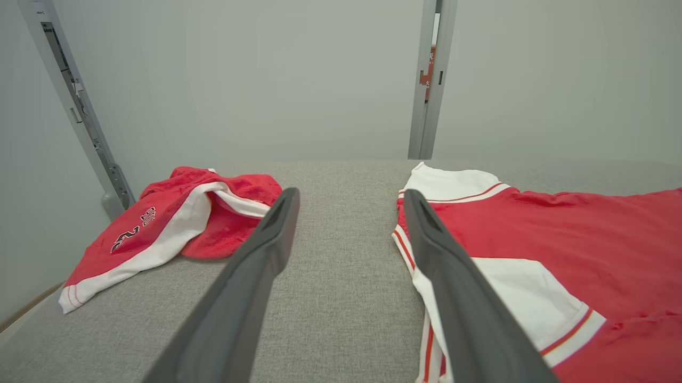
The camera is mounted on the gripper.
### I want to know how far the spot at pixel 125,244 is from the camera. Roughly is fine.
Approximately 0.29 metres.

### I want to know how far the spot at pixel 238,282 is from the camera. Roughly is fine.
Approximately 0.07 metres.

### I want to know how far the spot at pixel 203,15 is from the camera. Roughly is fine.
Approximately 0.65 metres.

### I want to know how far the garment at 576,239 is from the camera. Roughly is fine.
Approximately 0.28 metres.

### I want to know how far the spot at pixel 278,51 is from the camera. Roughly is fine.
Approximately 0.68 metres.

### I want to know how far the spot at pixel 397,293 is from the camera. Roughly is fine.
Approximately 0.24 metres.

